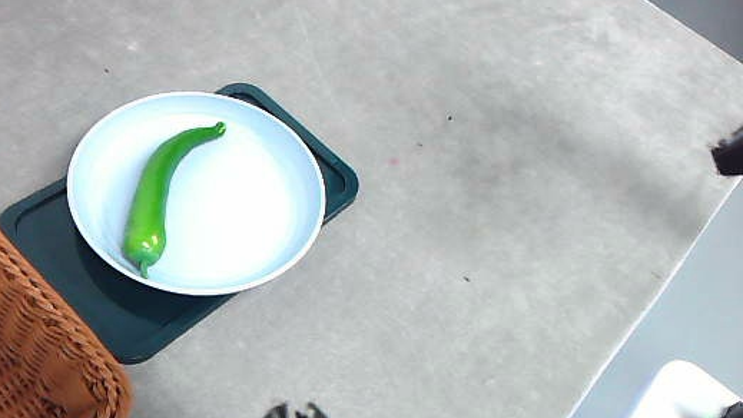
[request] Would you mind estimating how wide the plate at 248,193 is?
[reply] About 0.203 metres.
[request] For the log: distance between the pepper at 146,236 and the plate at 248,193?
[reply] Roughly 0.107 metres in a straight line.
